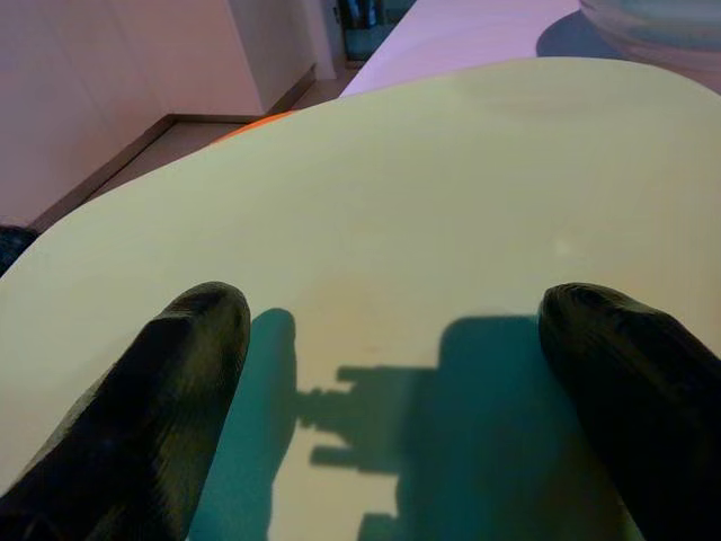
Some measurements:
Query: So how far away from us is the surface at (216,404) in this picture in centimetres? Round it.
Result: 8 centimetres
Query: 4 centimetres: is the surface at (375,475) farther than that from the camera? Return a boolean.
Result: true
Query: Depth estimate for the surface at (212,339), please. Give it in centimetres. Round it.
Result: 8 centimetres
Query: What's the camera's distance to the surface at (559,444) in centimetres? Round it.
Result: 9 centimetres
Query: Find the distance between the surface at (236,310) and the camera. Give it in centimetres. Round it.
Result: 9 centimetres
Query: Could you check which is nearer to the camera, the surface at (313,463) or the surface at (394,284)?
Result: the surface at (313,463)
